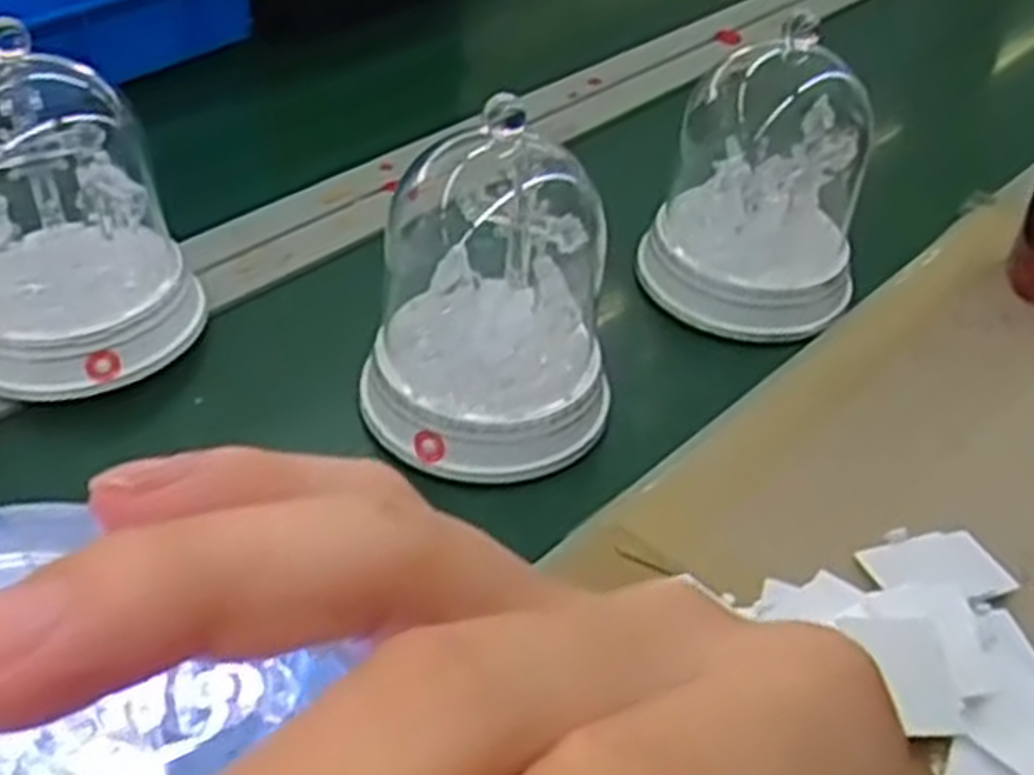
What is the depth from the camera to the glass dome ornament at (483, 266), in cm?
65.2
